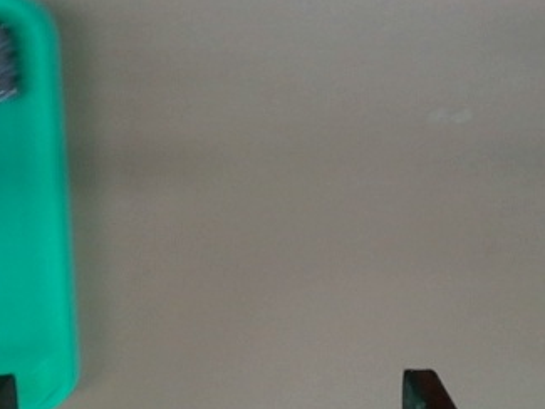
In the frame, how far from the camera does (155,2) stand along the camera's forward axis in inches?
17.83

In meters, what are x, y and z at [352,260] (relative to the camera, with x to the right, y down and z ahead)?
(0.069, 0.047, 0.569)

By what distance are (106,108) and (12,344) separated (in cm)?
21.4

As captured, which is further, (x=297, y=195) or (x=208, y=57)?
(x=297, y=195)

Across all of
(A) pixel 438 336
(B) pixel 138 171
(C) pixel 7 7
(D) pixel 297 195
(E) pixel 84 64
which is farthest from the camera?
(A) pixel 438 336

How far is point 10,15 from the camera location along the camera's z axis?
0.41 meters

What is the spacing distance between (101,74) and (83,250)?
0.14m

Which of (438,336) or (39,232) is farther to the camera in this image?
(438,336)

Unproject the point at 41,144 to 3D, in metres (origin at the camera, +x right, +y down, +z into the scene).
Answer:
(-0.163, -0.042, 0.451)

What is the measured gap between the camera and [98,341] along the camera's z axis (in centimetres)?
55.3

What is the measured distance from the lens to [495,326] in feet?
2.05

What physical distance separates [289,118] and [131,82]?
12.4 cm

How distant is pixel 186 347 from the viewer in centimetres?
57.2

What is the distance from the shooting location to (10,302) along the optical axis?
0.52 m

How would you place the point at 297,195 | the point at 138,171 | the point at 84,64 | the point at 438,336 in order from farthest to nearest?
the point at 438,336 > the point at 297,195 > the point at 138,171 > the point at 84,64

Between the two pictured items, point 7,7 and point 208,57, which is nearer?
point 7,7

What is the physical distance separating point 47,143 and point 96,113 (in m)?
0.05

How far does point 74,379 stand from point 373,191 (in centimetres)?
28.7

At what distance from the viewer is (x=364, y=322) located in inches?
23.50

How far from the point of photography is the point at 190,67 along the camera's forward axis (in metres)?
0.48

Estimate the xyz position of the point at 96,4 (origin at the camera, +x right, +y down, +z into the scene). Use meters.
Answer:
(-0.125, -0.142, 0.446)

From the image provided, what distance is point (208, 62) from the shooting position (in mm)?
478

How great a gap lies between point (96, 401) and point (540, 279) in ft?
1.36
